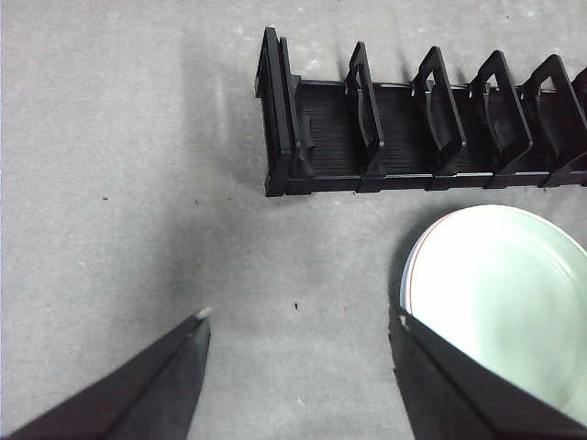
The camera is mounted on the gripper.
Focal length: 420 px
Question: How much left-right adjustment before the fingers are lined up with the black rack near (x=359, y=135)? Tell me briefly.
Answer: Maybe 5.5 centimeters right.

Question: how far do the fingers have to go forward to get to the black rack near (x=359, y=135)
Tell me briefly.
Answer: Around 29.3 centimeters forward.

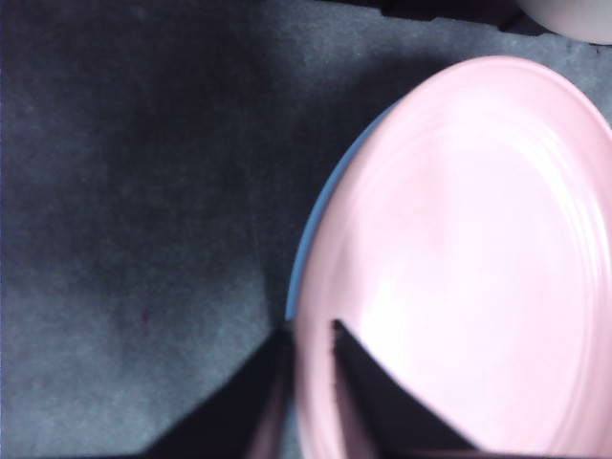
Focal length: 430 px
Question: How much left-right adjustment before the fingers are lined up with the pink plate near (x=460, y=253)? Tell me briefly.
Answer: Maybe 6.4 centimeters right.

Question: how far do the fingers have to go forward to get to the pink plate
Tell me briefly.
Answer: Around 7.3 centimeters forward.

